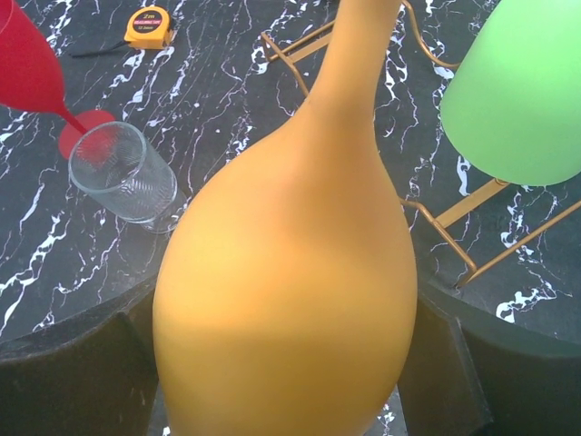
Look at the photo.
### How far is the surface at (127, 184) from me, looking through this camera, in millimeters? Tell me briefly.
The surface at (127, 184) is at a depth of 317 millimeters.

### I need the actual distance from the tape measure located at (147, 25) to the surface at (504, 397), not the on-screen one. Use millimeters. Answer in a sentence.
Measured point to point, the tape measure located at (147, 25) and the surface at (504, 397) are 566 millimeters apart.

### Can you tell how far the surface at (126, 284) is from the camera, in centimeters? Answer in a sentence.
The camera sees the surface at (126, 284) at a depth of 39.8 centimeters.

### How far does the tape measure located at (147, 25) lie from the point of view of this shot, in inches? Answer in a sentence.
The camera is separated from the tape measure located at (147, 25) by 19.9 inches.

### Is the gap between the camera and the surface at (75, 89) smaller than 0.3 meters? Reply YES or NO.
NO

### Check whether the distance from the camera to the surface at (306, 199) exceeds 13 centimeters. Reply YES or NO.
NO

